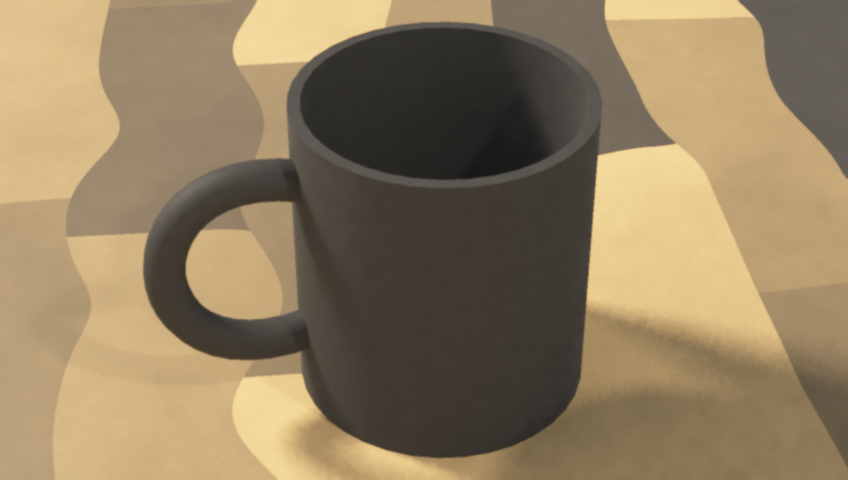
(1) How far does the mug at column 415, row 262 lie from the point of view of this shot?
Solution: 35.3 centimeters
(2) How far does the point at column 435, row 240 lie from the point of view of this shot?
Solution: 34.9 centimeters
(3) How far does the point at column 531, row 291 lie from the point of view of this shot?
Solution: 36.4 centimeters
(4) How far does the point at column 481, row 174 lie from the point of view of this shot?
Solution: 41.9 centimeters
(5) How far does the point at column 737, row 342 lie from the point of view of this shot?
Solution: 42.2 centimeters
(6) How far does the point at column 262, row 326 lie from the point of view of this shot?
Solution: 38.9 centimeters
